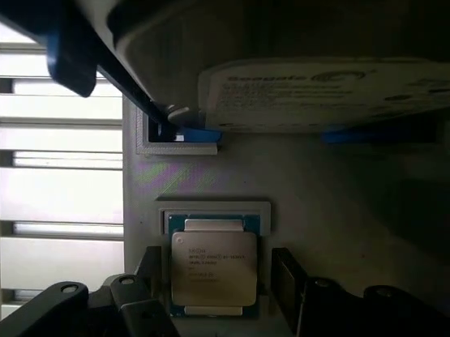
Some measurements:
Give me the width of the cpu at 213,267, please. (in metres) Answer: About 0.043 m
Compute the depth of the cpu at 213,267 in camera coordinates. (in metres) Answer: About 0.154 m
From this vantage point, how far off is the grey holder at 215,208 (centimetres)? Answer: About 15.8 cm
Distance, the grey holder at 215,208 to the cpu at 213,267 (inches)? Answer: About 1.1 in
